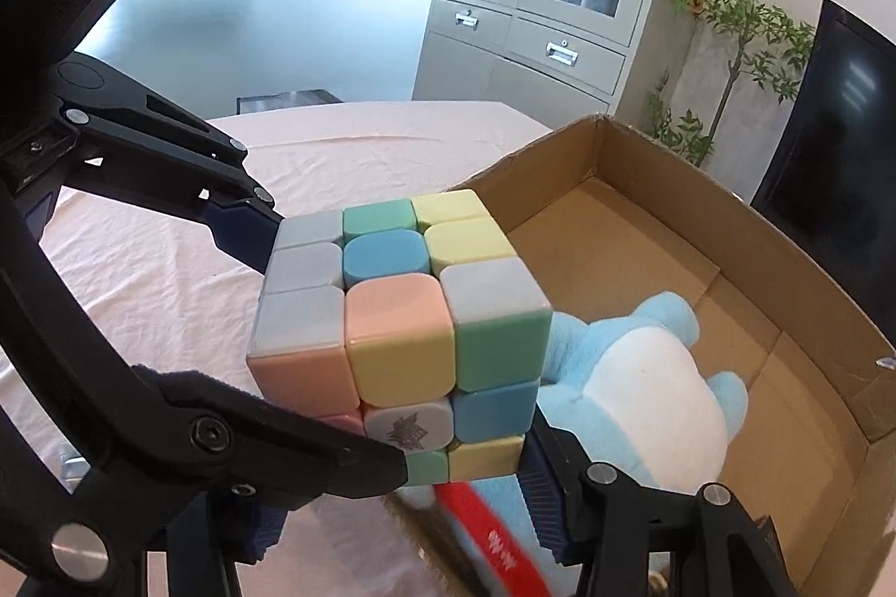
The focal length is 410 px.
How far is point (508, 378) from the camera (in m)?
0.082
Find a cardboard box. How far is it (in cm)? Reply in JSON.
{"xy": [612, 222], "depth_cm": 34.6}
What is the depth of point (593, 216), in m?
0.353
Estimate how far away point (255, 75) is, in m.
1.270
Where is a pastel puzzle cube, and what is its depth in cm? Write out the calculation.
Location: (386, 253)
Opposite edges: (342, 263), (426, 248)
Span in the image = sqrt((426 - 342)^2 + (263 - 248)^2) = 85 px
Actual span ≈ 1.9 cm
Depth = focal length * actual span / span in the image = 410 * 1.9 / 85 = 9.2 cm
